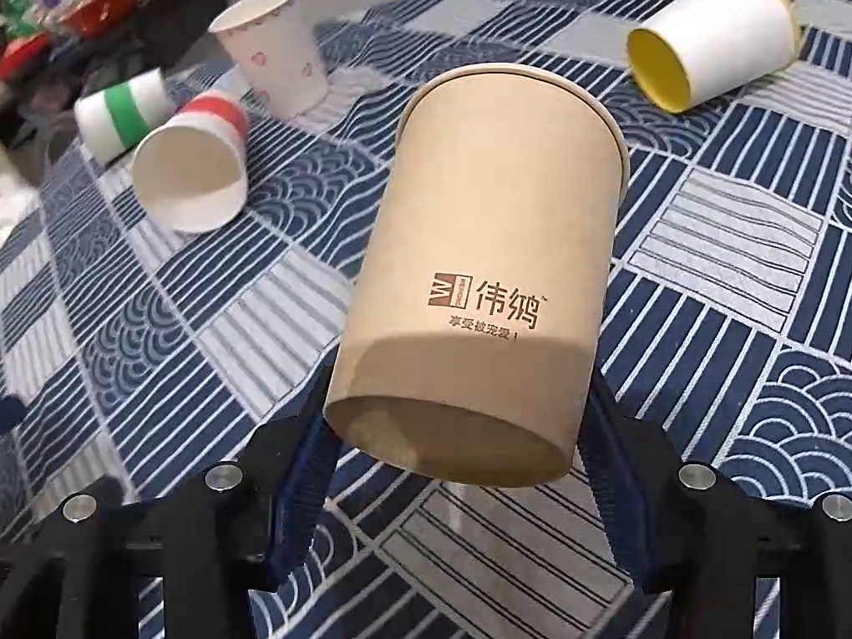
Side to side, the width of the brown paper cup is about 2.0 in.
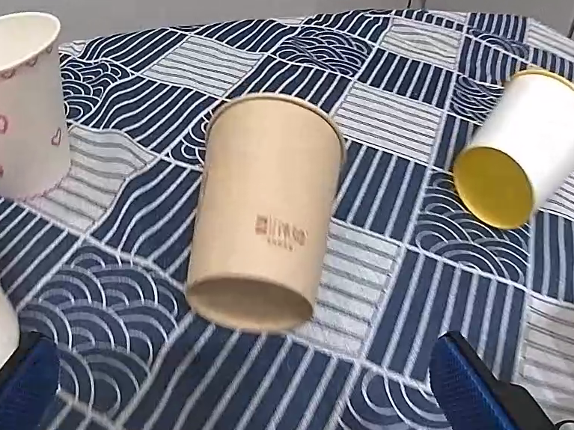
Side to side, the width of the tan cup @ (274, 150) is about 2.0 in.
